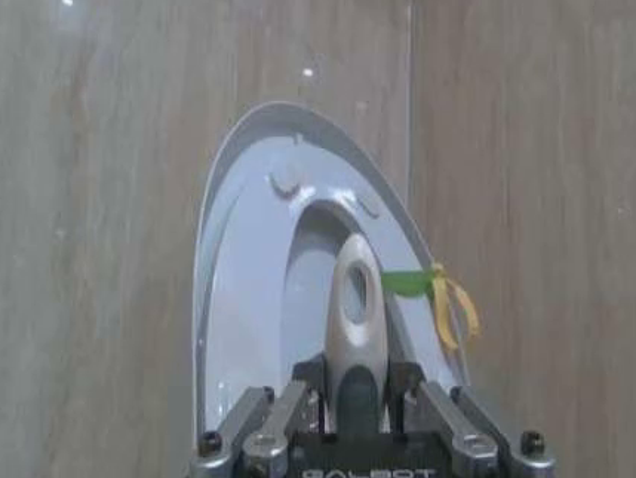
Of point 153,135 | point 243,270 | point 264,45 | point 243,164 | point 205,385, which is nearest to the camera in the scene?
point 205,385

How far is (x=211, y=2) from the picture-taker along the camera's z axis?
847 millimetres

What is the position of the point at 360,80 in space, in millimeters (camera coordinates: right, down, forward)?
(95, -270, 1091)

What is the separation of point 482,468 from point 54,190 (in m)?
0.67

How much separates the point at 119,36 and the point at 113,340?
34.0cm

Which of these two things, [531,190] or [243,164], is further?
[531,190]

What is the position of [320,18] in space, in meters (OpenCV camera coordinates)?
(0.004, -0.354, 1.026)

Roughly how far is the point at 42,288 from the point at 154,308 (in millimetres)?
149

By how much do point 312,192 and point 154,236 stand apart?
0.942 feet

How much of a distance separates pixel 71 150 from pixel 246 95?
31.0 cm

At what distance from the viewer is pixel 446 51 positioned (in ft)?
3.76

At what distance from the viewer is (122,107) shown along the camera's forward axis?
726 millimetres

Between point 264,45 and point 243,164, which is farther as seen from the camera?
point 264,45

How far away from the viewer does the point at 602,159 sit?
33.08 inches

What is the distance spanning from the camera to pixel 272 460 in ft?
0.40

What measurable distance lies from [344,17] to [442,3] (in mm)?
275

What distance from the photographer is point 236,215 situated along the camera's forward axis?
497mm

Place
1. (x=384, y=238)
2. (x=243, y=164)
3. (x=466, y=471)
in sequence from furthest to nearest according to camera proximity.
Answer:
(x=384, y=238), (x=243, y=164), (x=466, y=471)

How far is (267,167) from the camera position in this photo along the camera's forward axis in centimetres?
55.2

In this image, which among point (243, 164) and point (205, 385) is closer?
point (205, 385)

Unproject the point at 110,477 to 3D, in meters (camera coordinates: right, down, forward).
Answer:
(-0.280, 0.240, 0.662)

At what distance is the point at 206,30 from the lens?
83.5 centimetres

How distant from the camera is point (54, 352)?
2.084 feet
